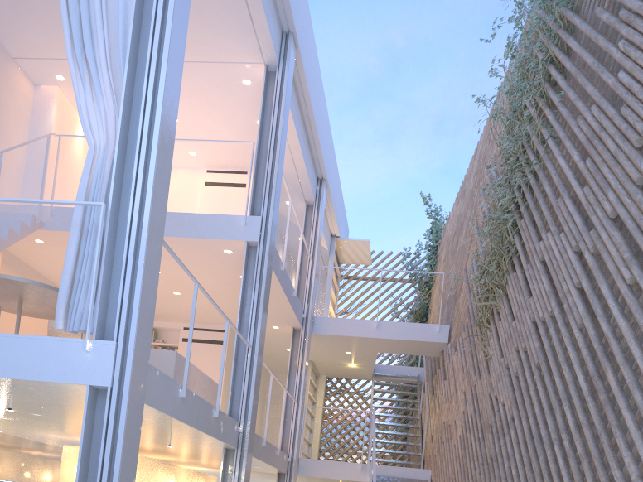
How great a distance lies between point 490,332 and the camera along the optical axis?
4.29 meters

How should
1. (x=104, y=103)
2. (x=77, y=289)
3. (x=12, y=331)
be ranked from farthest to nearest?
(x=12, y=331) > (x=104, y=103) > (x=77, y=289)

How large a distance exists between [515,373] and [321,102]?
3.40 m

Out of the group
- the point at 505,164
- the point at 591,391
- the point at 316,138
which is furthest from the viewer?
the point at 316,138

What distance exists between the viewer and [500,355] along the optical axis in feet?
12.9

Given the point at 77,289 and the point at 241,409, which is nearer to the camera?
the point at 77,289

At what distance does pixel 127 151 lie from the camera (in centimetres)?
283

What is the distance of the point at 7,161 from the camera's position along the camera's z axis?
514 cm

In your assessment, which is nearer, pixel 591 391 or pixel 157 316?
pixel 591 391

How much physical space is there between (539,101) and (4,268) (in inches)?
147

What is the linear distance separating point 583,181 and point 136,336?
203cm

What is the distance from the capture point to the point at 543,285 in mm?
3313

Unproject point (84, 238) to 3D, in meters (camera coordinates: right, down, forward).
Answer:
(-0.90, 0.00, 2.78)

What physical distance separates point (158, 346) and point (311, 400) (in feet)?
6.64

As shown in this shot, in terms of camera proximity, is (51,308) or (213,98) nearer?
(51,308)

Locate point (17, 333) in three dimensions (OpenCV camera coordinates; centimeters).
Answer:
(-141, 41, 323)

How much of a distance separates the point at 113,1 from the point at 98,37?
0.65ft

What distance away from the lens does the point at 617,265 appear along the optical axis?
241cm

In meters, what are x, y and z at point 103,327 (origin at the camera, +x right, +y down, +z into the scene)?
(-0.80, 0.31, 2.55)

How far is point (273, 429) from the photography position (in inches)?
310

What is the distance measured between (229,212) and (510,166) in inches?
103

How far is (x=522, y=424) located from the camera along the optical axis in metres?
3.43

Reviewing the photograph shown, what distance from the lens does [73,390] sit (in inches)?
101
